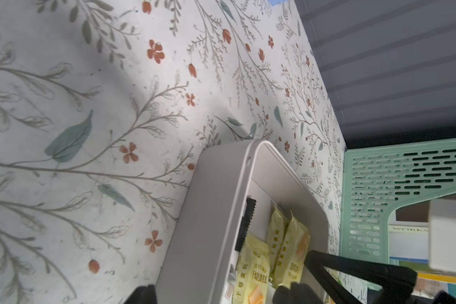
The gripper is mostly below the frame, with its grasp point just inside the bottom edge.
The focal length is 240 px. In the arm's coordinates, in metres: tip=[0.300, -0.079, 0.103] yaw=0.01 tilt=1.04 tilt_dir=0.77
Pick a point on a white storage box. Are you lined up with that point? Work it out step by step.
White storage box: at (244, 168)
Spot straight below the gripper: (110, 263)
Offset right in the image ≈ 0.071 m
Offset up in the image ≈ 0.058 m
Image right, in the arm's axes = (cos(yaw), sin(yaw)) = (cos(0.01), sin(0.01)) = (1.000, 0.010)
Image up, in the arm's axes = (-sin(yaw), cos(yaw)) = (-0.010, 1.000)
Move = offset right × image right + offset up × image up = 0.071 × (1.000, 0.010) + 0.058 × (-0.010, 1.000) = (0.070, 0.059) m
New position = tip + move = (0.300, -0.079) + (0.070, 0.059) = (0.370, -0.020) m
Distance to move = √(0.070² + 0.059²) = 0.092 m
Lined up (within 0.02 m)? 0.092 ≥ 0.02, so no
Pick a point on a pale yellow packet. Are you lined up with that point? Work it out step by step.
Pale yellow packet: at (249, 297)
Spot straight below the gripper: (110, 263)
Offset right in the image ≈ 0.129 m
Offset up in the image ≈ -0.047 m
Image right, in the arm's axes = (cos(yaw), sin(yaw)) = (cos(0.01), sin(0.01)) = (1.000, 0.010)
Image up, in the arm's axes = (-sin(yaw), cos(yaw)) = (-0.010, 1.000)
Move = offset right × image right + offset up × image up = 0.129 × (1.000, 0.010) + (-0.047) × (-0.010, 1.000) = (0.129, -0.046) m
New position = tip + move = (0.300, -0.079) + (0.129, -0.046) = (0.429, -0.125) m
Distance to move = √(0.129² + (-0.046)²) = 0.137 m
Lined up (within 0.02 m)? 0.137 ≥ 0.02, so no
